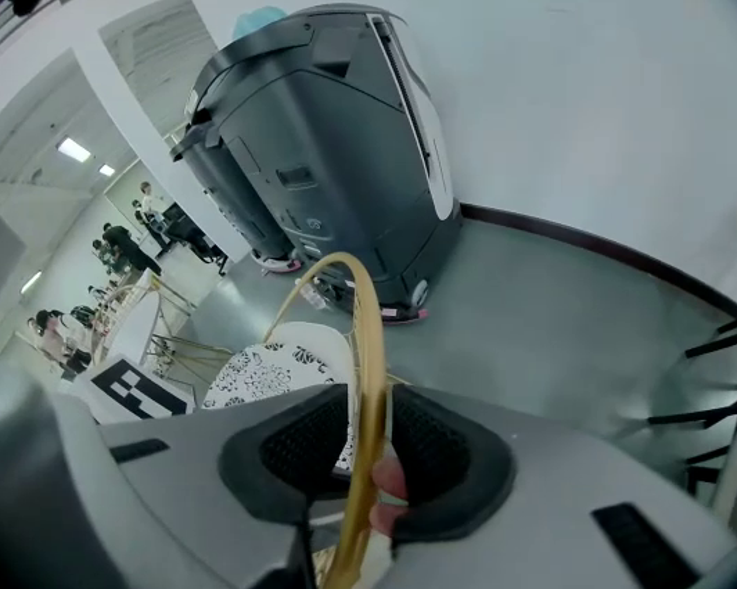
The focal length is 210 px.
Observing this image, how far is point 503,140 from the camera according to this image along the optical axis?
69.8cm

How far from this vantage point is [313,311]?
118.5cm

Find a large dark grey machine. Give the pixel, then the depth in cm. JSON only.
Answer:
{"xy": [317, 140], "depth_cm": 39.3}

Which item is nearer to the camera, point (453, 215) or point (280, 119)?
point (280, 119)

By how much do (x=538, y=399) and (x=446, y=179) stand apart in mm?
957

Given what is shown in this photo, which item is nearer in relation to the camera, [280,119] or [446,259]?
[280,119]

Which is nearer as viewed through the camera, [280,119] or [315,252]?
[280,119]

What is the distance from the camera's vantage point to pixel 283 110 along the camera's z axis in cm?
33.3

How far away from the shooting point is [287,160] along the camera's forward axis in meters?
0.447

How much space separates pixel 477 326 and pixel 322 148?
0.851 meters

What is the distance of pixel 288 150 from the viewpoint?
419 mm

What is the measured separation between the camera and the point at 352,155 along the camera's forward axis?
447mm

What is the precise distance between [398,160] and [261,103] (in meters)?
0.395

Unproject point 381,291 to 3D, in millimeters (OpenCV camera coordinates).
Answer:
(51, -10, 809)

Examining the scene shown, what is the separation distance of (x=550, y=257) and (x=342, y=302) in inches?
43.04

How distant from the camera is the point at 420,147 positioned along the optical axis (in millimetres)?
597

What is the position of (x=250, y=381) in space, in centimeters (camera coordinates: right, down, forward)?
(-27.7, 20.7, 44.1)

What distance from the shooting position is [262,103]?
0.329 m
